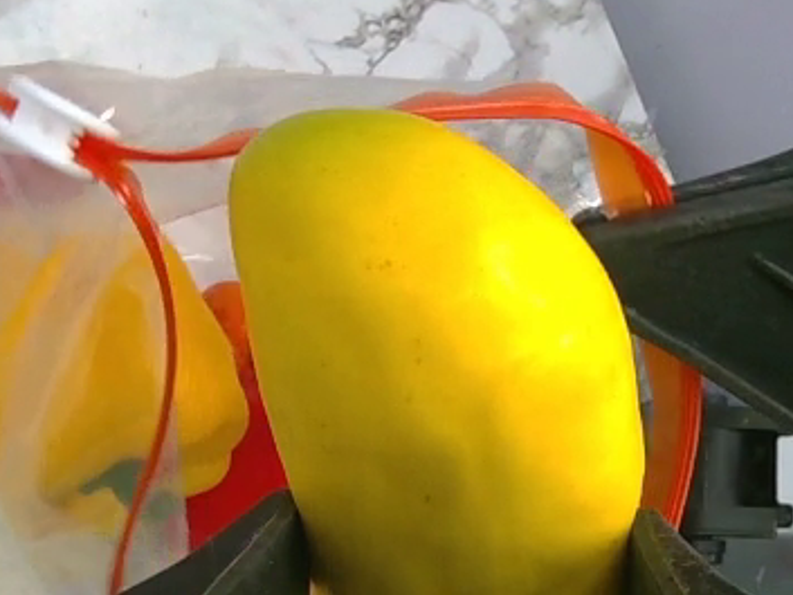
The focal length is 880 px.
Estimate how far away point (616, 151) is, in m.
0.158
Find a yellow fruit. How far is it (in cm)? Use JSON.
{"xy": [439, 326], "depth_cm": 11.1}
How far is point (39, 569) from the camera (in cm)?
32.7
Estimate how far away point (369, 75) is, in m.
0.464
